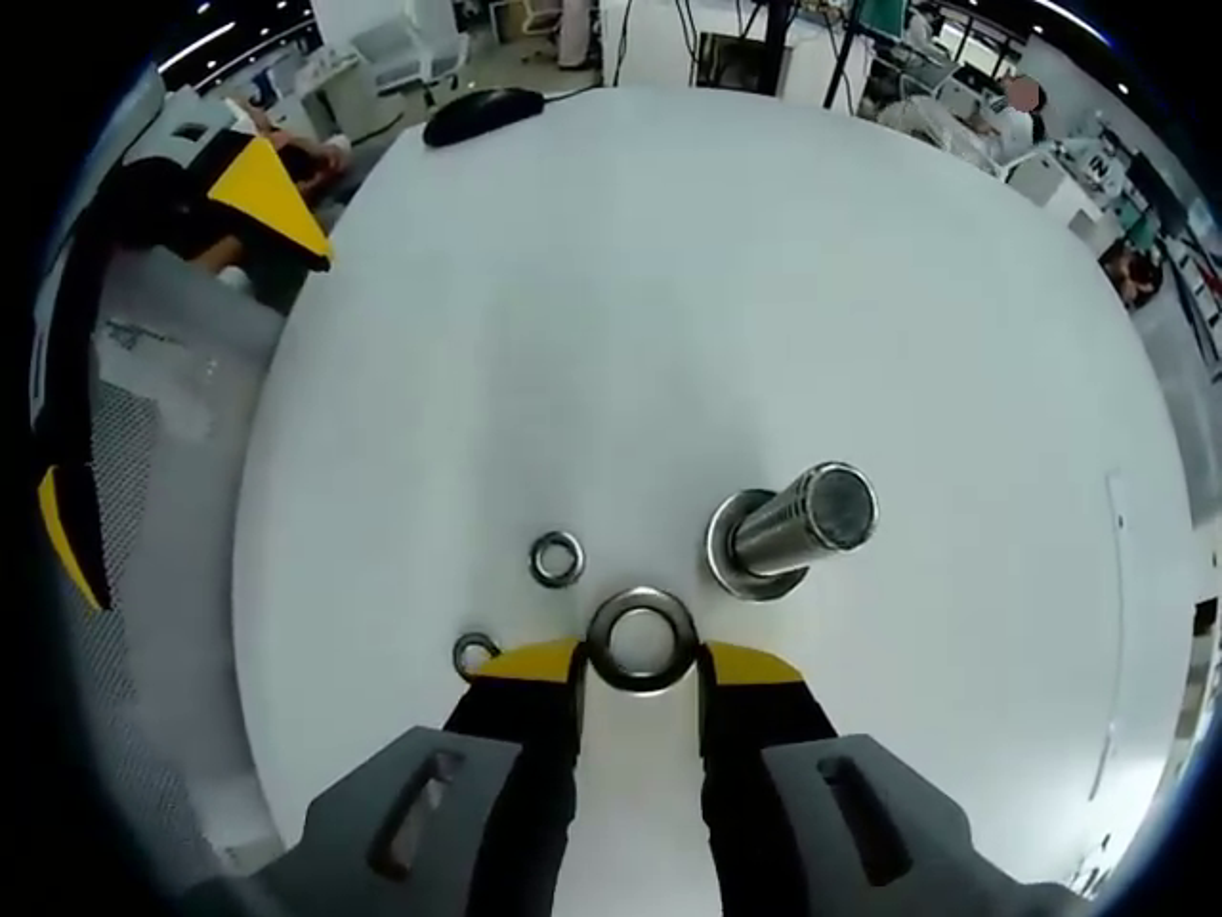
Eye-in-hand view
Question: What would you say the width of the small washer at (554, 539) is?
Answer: 1.9 centimeters

